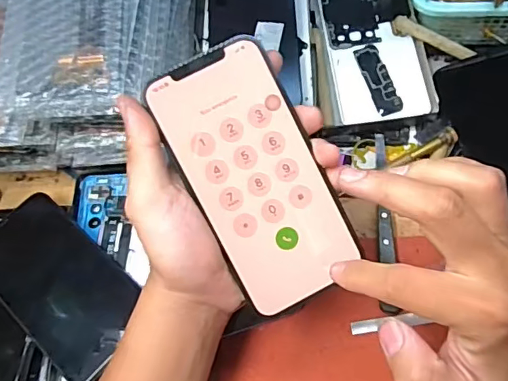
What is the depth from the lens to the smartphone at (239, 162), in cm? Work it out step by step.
Edges: (193, 58), (316, 294)
Actual size across the line of sight ≈ 15.8 cm
Apparent size = sqrt((316 - 193)^2 + (294 - 58)^2) = 266 px
Focal length ≈ 500 px
Distance from the camera = focal length * actual size / apparent size = 500 * 15.8 / 266 = 29.7 cm
